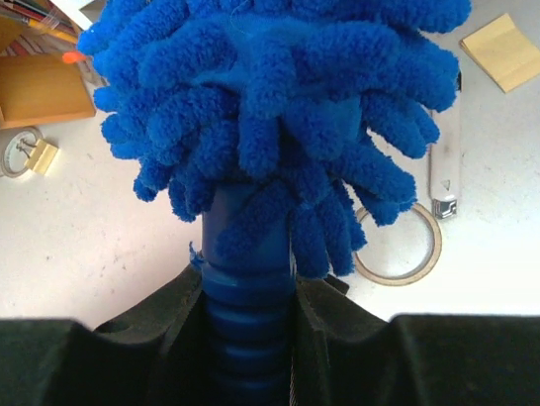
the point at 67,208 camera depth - 58 cm
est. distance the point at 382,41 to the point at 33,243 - 65 cm
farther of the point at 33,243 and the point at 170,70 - the point at 33,243
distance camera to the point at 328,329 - 7 cm
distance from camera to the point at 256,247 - 10 cm
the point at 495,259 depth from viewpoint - 38 cm
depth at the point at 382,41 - 8 cm
